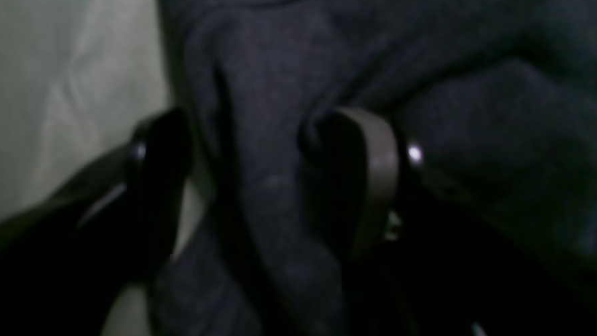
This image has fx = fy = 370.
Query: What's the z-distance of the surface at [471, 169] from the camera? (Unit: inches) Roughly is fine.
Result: about 5 inches
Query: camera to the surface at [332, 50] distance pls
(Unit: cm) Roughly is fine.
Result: about 12 centimetres
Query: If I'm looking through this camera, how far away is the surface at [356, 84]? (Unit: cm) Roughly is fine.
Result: about 12 centimetres
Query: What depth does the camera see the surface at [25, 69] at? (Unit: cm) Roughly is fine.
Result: about 9 centimetres
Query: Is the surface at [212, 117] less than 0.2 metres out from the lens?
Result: yes
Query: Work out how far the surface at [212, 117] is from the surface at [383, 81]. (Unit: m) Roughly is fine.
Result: about 0.06 metres
